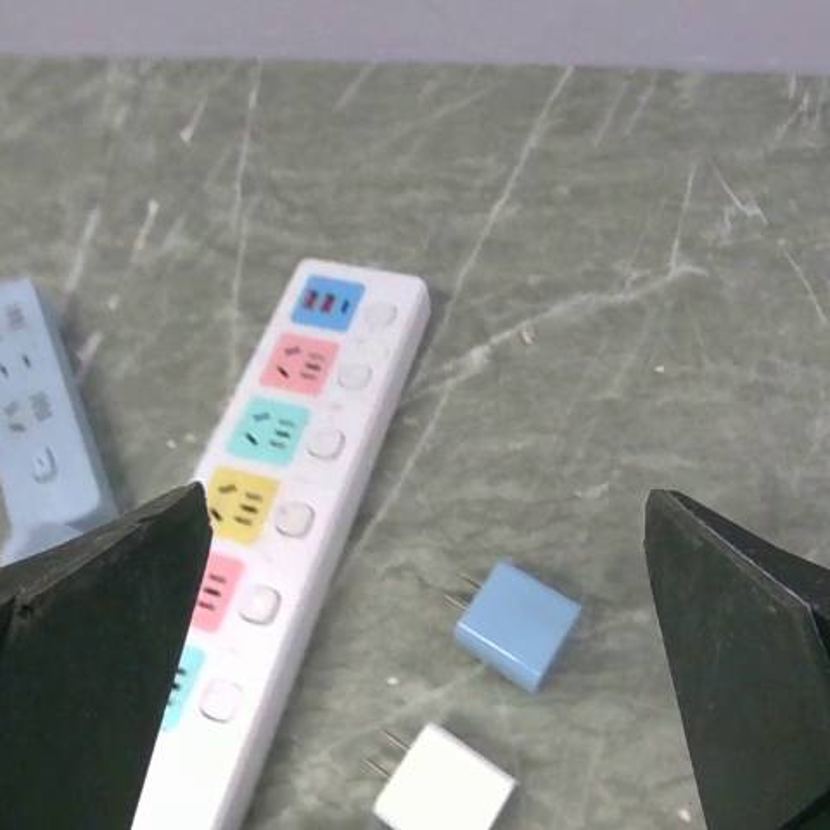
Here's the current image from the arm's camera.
Vertical direction only, in the image: which way is the pale-blue USB charger from the white power strip seen at 293,450, up or down? -> Down
Should the light blue power strip seen at 47,459 go down or up in the frame in order to reach the pale-blue USB charger? -> Down
Is the width of the pale-blue USB charger smaller than 2 centimeters? -> No
I need the pale-blue USB charger at the light blue power strip seen at 47,459. Do I move it left or right in the picture? -> Left
Direction check: does moving the light blue power strip seen at 47,459 to the white power strip seen at 293,450 mean going left or right in the image? -> Right
